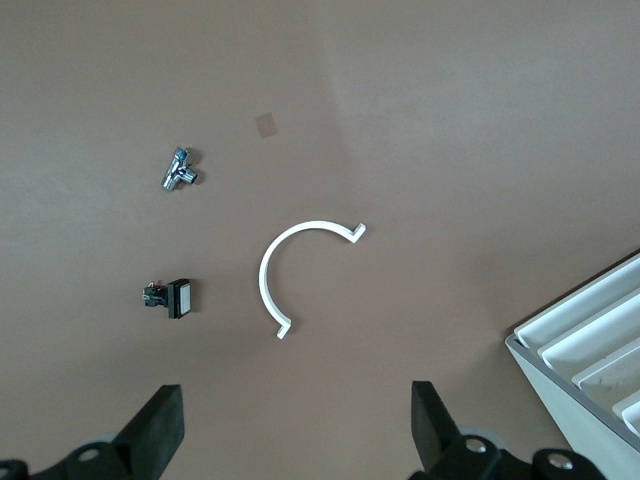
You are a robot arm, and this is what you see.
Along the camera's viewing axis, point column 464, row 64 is 0.52 m out.
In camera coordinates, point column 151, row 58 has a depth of 0.51 m.
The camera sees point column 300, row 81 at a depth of 0.52 m.
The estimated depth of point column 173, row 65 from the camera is 0.51 m.
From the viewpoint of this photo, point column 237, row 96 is 0.52 m away.
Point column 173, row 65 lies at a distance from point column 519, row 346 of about 0.61 m.
